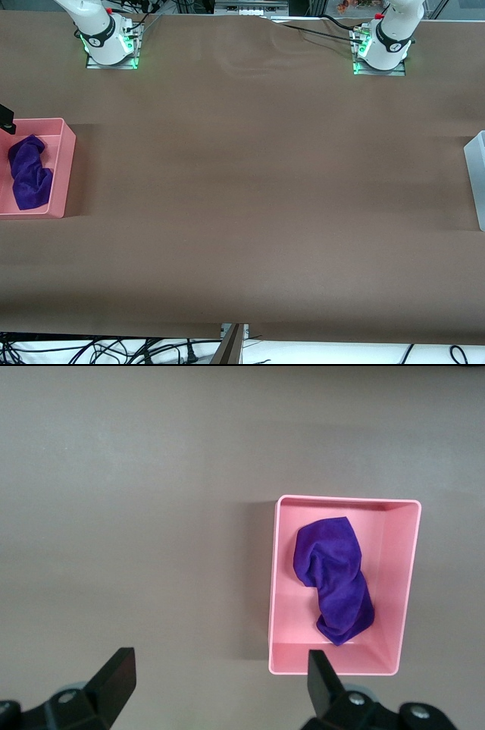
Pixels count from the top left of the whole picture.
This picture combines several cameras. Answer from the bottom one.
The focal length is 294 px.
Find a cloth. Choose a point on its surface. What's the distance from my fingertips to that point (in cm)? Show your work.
Where the fingertips would meet: at (224, 656), depth ≈ 16.4 cm
Cloth: at (333, 579), depth ≈ 57.9 cm
Forward = object depth - fingertip depth = 57.9 - 16.4 = 41.5 cm
Right of the fingertips ≈ 18.7 cm
Down from the fingertips ≈ 0.0 cm
Distance = √(forward² + right² + down²) = √(41.5² + 18.7² + 0.0²) = 45.5 cm
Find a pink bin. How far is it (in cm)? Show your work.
Location: (273, 586)
Edge pixels: (270, 583), (409, 590)
Size in pixels = √((409 - 270)² + (590 - 583)²) = 139 px
Actual size ≈ 24.8 cm
Depth = focal length × actual size / size in pixels = 294 × 24.8 / 139 = 52.5 cm
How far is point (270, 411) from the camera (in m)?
0.547
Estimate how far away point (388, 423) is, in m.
0.556
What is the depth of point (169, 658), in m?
0.627
